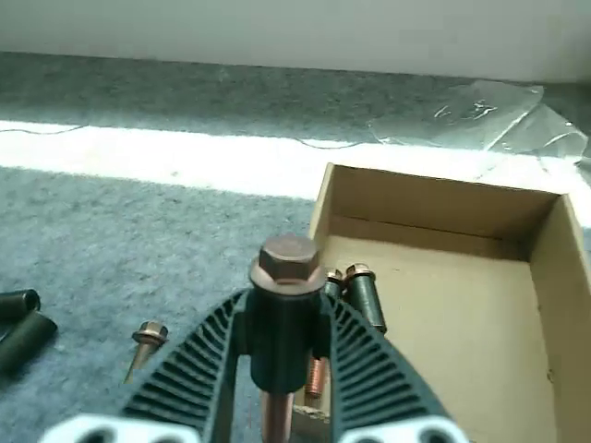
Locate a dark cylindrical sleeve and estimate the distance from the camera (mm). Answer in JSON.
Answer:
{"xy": [278, 344], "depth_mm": 111}

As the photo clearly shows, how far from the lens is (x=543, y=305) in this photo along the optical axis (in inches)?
10.11

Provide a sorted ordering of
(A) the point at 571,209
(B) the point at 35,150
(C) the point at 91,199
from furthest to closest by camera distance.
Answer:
(B) the point at 35,150, (C) the point at 91,199, (A) the point at 571,209

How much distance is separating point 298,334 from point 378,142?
0.933ft

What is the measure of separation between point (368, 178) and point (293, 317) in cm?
18.4

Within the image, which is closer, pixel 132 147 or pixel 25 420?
pixel 25 420

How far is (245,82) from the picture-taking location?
1.411 feet

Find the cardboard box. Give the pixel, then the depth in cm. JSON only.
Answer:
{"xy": [547, 268], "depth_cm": 25.9}

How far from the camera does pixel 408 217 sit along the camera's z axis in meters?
0.30

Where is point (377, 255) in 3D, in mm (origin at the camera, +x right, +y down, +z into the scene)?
(49, 23, 286)

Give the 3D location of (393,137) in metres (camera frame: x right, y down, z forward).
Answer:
(0.079, -0.077, 0.375)

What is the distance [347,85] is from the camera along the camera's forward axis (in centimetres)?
43.1

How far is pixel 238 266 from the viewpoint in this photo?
0.28m

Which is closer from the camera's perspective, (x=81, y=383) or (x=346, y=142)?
(x=81, y=383)

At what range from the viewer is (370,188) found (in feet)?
0.93

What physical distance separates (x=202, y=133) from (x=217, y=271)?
6.02 inches

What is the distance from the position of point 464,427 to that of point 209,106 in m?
0.34

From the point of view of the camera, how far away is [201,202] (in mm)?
317

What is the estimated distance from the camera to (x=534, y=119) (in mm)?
341
